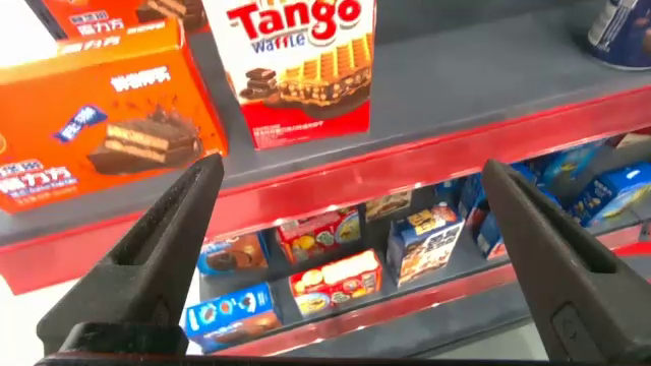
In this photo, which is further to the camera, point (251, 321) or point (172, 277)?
point (251, 321)

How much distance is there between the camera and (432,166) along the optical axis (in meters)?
0.277

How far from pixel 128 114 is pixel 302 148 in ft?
0.396

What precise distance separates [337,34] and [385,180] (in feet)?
0.392

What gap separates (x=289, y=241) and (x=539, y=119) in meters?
0.405

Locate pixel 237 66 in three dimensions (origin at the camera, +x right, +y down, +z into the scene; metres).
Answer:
(-0.055, -0.075, 0.207)

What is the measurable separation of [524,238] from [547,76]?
0.929 ft

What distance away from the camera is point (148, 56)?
190 mm

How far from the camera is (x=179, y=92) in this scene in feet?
0.690

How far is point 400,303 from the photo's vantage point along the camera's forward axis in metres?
0.574

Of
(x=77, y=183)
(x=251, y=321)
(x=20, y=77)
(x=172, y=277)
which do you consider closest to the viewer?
(x=172, y=277)

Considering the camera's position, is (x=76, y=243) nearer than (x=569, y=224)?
No

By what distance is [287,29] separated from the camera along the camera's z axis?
19.5 cm

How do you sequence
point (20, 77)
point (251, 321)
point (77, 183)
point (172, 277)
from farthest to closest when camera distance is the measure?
1. point (251, 321)
2. point (77, 183)
3. point (20, 77)
4. point (172, 277)

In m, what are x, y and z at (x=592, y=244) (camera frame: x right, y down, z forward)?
(0.067, 0.015, 0.084)

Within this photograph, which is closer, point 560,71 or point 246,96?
point 246,96

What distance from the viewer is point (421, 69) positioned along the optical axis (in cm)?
32.5

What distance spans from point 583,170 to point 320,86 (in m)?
0.689

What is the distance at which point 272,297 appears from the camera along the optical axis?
1.719 feet

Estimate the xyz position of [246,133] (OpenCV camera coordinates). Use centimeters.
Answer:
(-6.6, -4.4, 27.8)

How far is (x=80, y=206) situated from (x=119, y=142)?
0.216 ft

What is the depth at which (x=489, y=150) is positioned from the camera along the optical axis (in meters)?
0.283

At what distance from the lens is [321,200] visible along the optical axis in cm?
26.8
